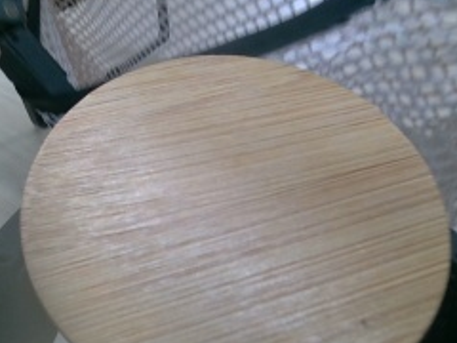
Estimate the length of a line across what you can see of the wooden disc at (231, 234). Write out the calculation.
Real size ~ 5.9 cm
Opposite edges: (23, 234), (448, 234)
Size in pixels = 448 - 23 = 425 px
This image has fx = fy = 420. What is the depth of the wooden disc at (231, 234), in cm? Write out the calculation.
Distance from the camera = focal length * real size / size in pixels = 420 * 5.9 / 425 = 5.8 cm
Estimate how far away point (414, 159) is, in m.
0.065
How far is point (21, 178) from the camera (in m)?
0.347
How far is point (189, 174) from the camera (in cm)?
6.2
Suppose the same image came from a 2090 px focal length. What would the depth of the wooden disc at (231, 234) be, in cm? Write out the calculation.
Distance from the camera = focal length * real size / size in pixels = 2090 * 5.9 / 425 = 29.0 cm
